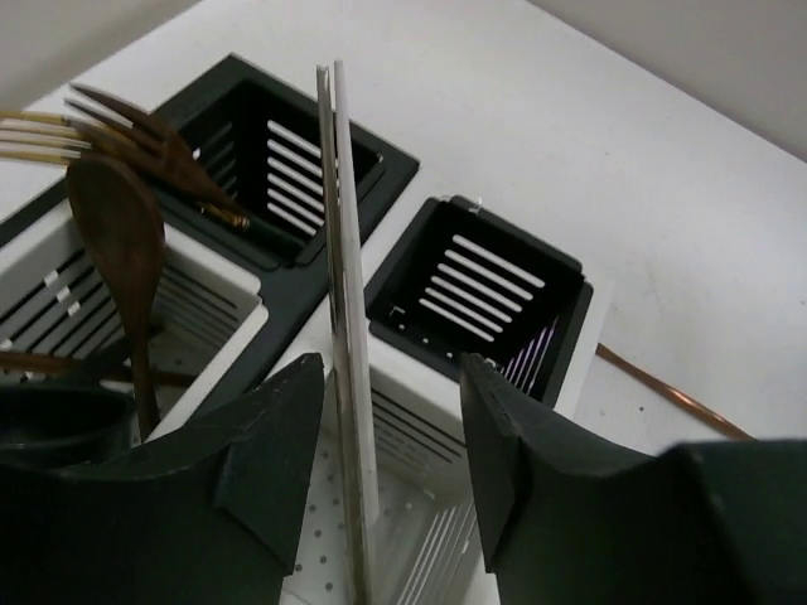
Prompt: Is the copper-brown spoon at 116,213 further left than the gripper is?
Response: yes

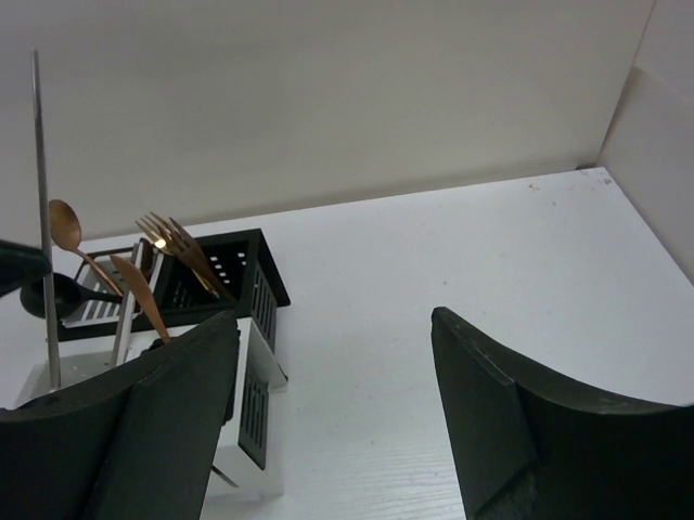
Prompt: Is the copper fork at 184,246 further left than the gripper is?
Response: yes

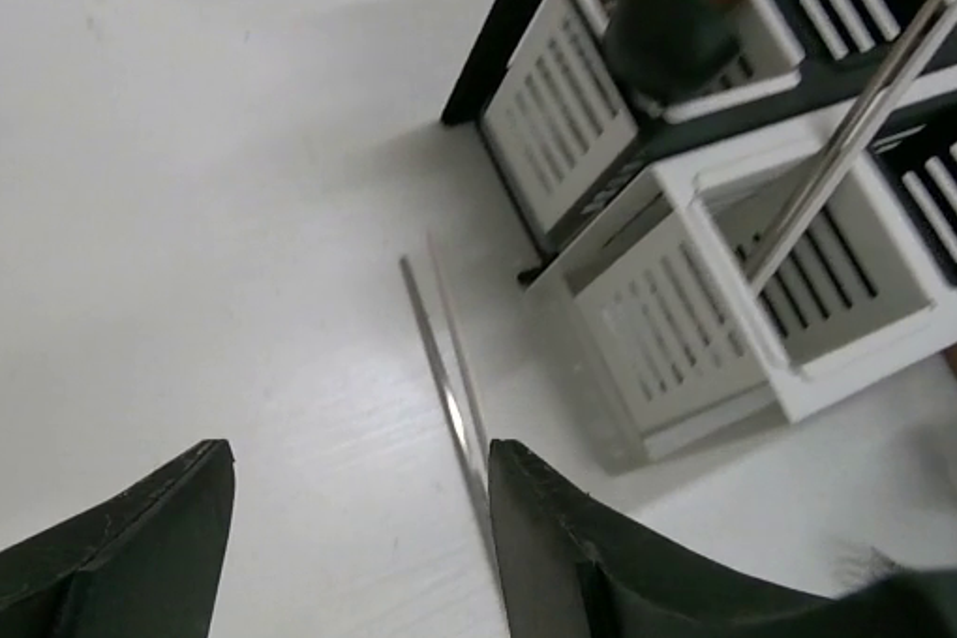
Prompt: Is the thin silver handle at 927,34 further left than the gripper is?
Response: no

